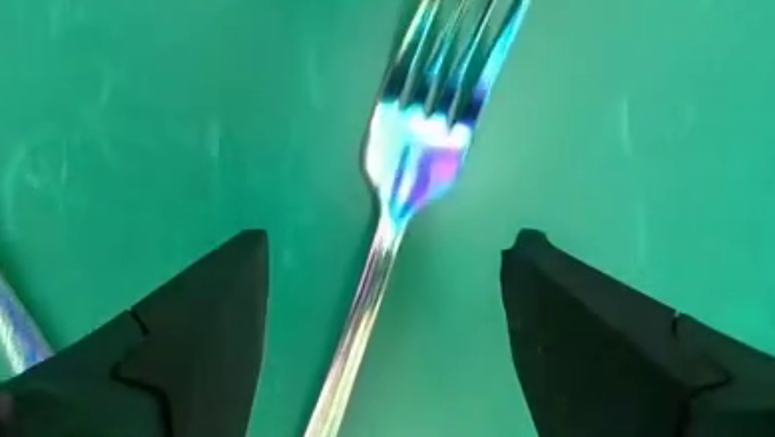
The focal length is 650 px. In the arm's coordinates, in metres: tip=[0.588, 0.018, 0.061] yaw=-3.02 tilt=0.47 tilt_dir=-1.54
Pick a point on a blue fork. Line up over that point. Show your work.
Blue fork: at (433, 126)
Spot straight below the gripper: (359, 249)
Offset right in the image ≈ 0.019 m
Offset up in the image ≈ 0.029 m
Image right, in the arm's axes = (cos(yaw), sin(yaw)) = (cos(-3.02), sin(-3.02)) = (-0.993, -0.121)
Image up, in the arm's axes = (-sin(yaw), cos(yaw)) = (0.121, -0.993)
Move = offset right × image right + offset up × image up = 0.019 × (-0.993, -0.121) + 0.029 × (0.121, -0.993) = (-0.015, -0.031) m
Target = tip + move = (0.588, 0.018) + (-0.015, -0.031) = (0.573, -0.013) m
Distance to move = √((-0.015)² + (-0.031)²) = 0.034 m
Already lined up (within 0.02 m)? 0.034 ≥ 0.02, so no
